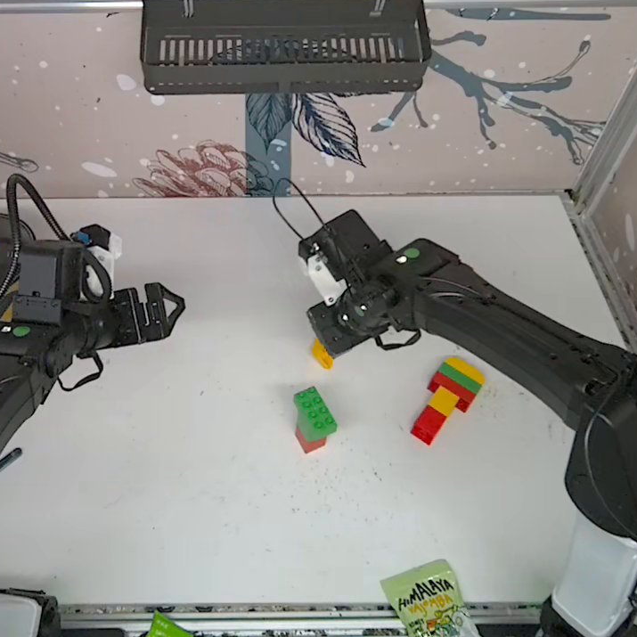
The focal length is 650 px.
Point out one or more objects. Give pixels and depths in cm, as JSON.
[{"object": "green long lego brick", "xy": [470, 384], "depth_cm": 95.5}, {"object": "red long lego brick", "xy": [464, 396], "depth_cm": 93.9}, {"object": "yellow square lego brick", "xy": [443, 399], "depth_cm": 94.8}, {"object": "green square lego brick", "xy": [313, 429], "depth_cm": 84.7}, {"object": "large green snack bag", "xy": [428, 600], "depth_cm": 78.3}, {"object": "black hanging wire basket", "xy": [252, 44], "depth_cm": 108.0}]
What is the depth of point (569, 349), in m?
0.53
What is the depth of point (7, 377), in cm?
55.6
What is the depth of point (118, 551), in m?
0.84
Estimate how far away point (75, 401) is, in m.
0.97
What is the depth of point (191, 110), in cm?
114.2
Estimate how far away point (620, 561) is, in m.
0.56
